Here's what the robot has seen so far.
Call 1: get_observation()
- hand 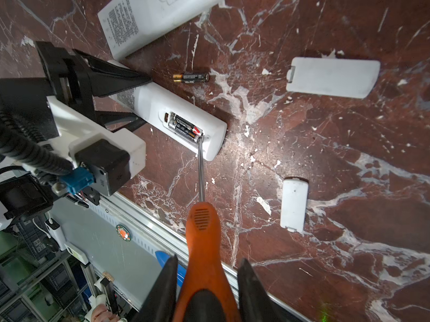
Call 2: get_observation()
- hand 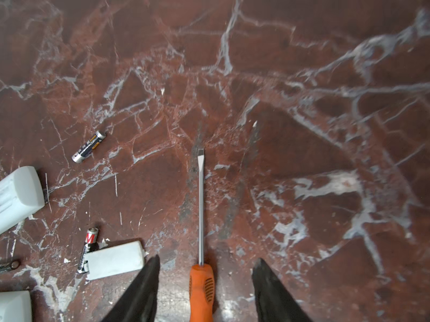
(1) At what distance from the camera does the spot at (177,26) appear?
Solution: Around 197 millimeters.
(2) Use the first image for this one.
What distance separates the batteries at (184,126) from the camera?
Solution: Around 219 millimeters.
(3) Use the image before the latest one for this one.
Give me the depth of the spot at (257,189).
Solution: Around 232 millimeters.
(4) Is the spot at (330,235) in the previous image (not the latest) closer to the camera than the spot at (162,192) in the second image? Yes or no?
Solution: No.
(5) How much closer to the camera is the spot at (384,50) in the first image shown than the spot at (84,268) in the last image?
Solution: 37 millimeters.
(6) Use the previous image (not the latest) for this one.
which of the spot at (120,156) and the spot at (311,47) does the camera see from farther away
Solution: The spot at (311,47).
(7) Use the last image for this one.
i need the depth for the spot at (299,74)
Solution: Around 173 millimeters.
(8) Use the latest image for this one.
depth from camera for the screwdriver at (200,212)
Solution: Around 171 millimeters.
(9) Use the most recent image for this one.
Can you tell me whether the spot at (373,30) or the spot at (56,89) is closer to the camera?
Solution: The spot at (373,30).
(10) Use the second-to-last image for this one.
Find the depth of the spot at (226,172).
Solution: Around 243 millimeters.
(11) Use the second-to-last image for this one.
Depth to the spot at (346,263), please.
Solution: Around 219 millimeters.
